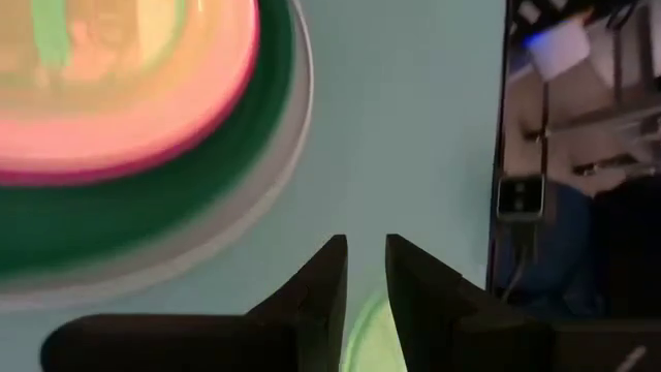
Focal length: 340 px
Is the gap between the fingertips and the pink plate at x=116, y=98 smaller than 0.06 metres?
Answer: No
left/right distance from the fingertips to the dark green plate at x=72, y=226
(in metres)
Answer: 0.118 metres left
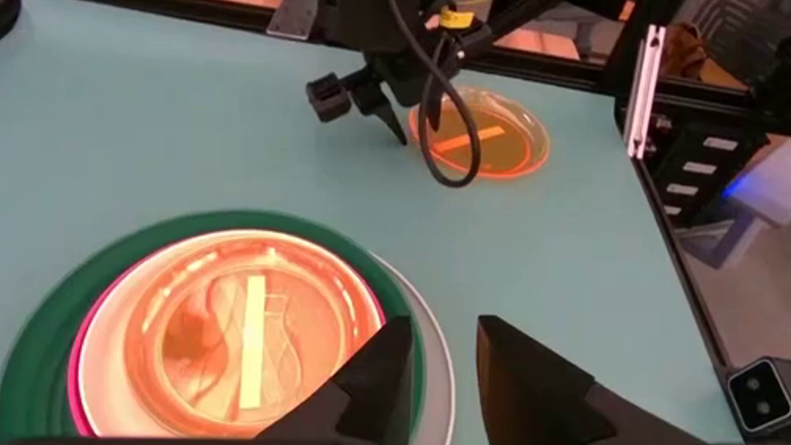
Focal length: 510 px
Is the gap between the fingertips and the dark green plate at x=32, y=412 smaller than 0.2 metres?
Answer: No
